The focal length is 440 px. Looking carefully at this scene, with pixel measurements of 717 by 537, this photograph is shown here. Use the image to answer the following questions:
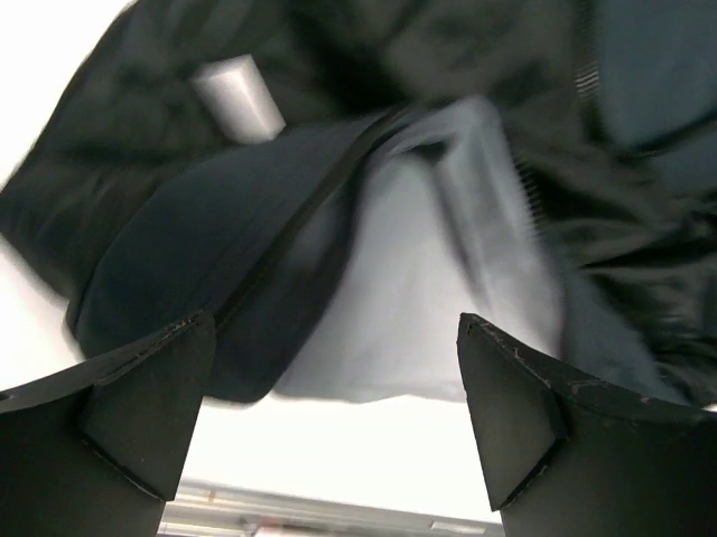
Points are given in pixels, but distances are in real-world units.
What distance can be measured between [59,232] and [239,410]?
169mm

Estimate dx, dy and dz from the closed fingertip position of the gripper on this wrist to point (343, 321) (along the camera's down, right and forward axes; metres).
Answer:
(0.012, 0.001, 0.112)

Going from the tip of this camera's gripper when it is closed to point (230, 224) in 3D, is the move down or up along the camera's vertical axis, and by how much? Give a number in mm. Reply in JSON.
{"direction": "up", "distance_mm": 38}

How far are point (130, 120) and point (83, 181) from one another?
0.135ft

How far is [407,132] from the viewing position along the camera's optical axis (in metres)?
0.197

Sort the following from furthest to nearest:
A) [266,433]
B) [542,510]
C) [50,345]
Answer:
[266,433] > [50,345] > [542,510]

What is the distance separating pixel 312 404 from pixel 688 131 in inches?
13.44

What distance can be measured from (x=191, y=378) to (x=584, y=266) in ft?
0.872

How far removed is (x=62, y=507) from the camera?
0.074 m

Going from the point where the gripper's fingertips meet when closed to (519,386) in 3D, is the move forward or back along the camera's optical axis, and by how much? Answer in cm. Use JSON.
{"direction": "back", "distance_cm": 5.6}

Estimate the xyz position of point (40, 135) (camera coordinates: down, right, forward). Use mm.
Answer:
(-72, -163, 230)

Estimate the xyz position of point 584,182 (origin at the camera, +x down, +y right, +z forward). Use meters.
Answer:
(-0.058, 0.152, 0.283)

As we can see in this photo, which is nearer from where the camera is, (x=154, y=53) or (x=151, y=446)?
(x=151, y=446)

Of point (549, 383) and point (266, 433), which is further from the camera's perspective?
point (266, 433)

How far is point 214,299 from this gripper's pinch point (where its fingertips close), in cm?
7.1

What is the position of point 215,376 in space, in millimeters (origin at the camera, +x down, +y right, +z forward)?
(49, -64, 208)

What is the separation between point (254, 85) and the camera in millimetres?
240

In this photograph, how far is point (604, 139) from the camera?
0.305m

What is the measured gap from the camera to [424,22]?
26.1 cm

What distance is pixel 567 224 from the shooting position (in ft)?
0.955

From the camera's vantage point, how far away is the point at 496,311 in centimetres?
25.3

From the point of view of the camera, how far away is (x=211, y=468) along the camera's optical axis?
1.078 feet

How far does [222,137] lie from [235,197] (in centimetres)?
6.8

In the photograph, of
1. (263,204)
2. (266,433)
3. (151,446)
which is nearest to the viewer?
(151,446)

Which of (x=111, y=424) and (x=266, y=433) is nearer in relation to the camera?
(x=111, y=424)

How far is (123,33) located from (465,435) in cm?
39.1

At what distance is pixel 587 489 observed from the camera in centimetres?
6.7
